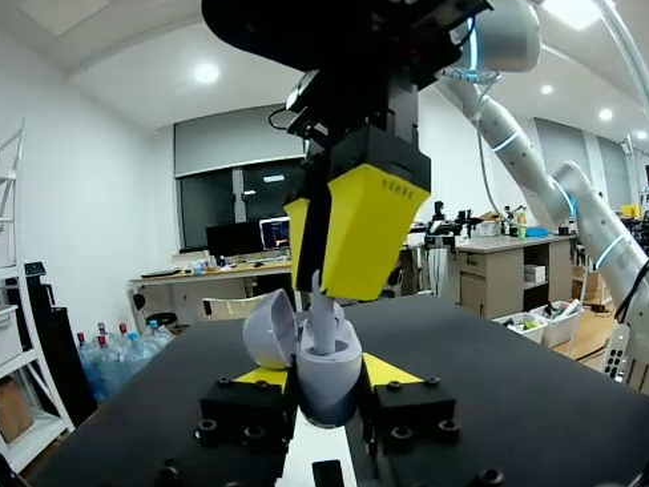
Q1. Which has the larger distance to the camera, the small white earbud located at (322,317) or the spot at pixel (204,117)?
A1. The spot at pixel (204,117).

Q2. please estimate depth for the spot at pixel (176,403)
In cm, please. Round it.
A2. 30 cm.

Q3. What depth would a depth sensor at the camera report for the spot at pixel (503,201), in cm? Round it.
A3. 282 cm.

